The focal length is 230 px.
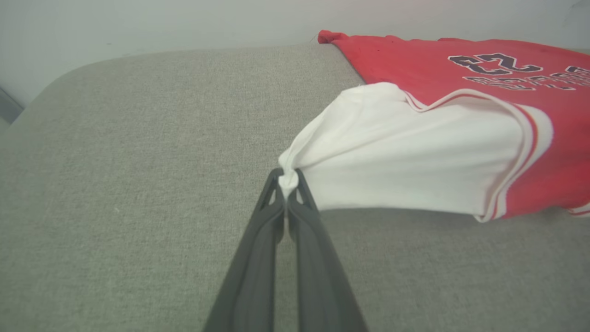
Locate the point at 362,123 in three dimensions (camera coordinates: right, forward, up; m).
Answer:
(0.034, 0.113, 0.017)

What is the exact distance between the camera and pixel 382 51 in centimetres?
31.8

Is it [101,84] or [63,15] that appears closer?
[101,84]

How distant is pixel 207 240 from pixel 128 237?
60mm

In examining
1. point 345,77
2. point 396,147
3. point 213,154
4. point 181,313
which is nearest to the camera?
point 396,147

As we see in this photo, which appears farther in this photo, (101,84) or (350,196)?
(101,84)

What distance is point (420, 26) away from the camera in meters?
0.517

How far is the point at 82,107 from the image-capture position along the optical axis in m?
0.256

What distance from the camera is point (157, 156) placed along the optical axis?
204 mm

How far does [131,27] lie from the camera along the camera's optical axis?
1.513ft

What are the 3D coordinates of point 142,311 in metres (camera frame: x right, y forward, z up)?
(-0.095, 0.136, -0.097)

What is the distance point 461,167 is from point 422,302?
3.56 inches

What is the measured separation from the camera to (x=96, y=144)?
217 mm

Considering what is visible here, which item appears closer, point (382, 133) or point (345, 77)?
point (382, 133)

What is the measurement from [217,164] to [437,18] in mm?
602

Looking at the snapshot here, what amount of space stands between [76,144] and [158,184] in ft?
0.386

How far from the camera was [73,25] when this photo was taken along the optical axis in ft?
1.447

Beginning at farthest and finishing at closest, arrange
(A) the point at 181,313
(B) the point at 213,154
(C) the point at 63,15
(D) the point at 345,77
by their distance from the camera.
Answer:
1. (C) the point at 63,15
2. (D) the point at 345,77
3. (B) the point at 213,154
4. (A) the point at 181,313

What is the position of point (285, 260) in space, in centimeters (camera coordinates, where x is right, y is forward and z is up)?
(-0.6, 15.2, -7.0)

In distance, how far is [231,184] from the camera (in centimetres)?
18.5

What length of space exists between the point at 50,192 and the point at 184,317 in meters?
0.169

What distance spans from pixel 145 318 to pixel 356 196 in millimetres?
148

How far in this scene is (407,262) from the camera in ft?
0.499
